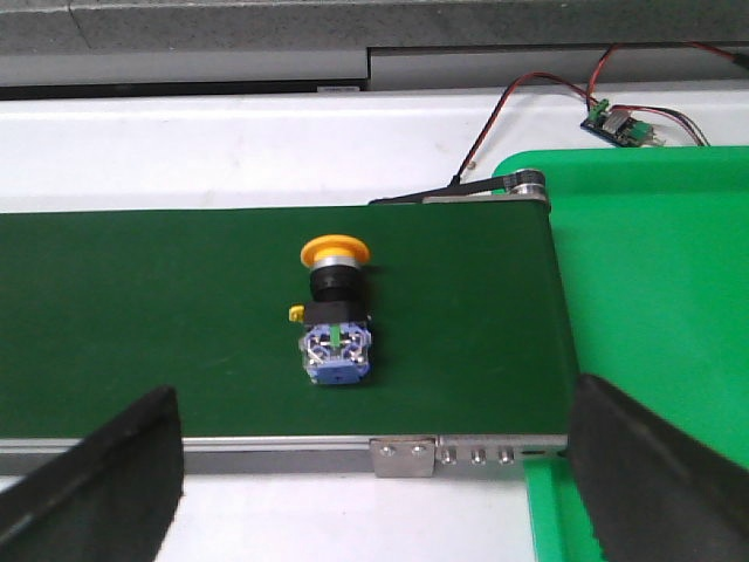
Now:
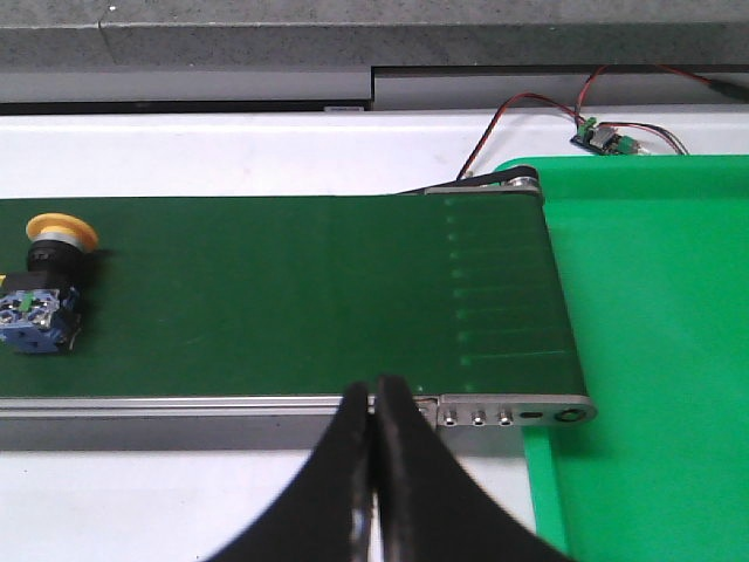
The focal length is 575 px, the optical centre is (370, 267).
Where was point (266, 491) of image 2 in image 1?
[261, 520]
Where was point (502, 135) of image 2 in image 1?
[509, 118]
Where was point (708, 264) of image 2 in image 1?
[723, 267]
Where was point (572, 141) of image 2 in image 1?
[583, 125]
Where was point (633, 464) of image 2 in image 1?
hidden
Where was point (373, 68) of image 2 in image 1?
[369, 48]
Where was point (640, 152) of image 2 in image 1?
[655, 140]
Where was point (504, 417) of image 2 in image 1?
[505, 456]
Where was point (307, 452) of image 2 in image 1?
[303, 478]
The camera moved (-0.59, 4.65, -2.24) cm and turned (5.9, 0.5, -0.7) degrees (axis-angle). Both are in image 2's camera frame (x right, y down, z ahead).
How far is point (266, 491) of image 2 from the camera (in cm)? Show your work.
Same point in image 1: (261, 520)
Lens distortion: small
With the camera's turn undone = (261, 520) rotated by (-5.9, -0.5, 0.7) degrees = (246, 593)
Disparity in y = 593 − 491 = 102 px
Pixels from centre = 593 − 267 = 326 px
Depth = (focal length × move down − pixels from centre × move ahead) ÷ disparity = (575 × 4.65 − 326 × (-2.24)) ÷ 102 = (2673.75 − (-730.24)) ÷ 102 = 3403.99 ÷ 102 = 33.4 cm
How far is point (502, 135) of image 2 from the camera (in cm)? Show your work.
Same point in image 1: (509, 118)
Lens distortion: small
With the camera's turn undone = (509, 118) rotated by (-5.9, -0.5, 0.7) degrees = (502, 182)
Disparity in y = 182 − 135 = 47 px
Pixels from centre = 182 − 267 = -85 px
Depth = (focal length × move down − pixels from centre × move ahead) ÷ disparity = (575 × 4.65 − (-85) × (-2.24)) ÷ 47 = (2673.75 − 190.4) ÷ 47 = 2483.35 ÷ 47 = 52.8 cm
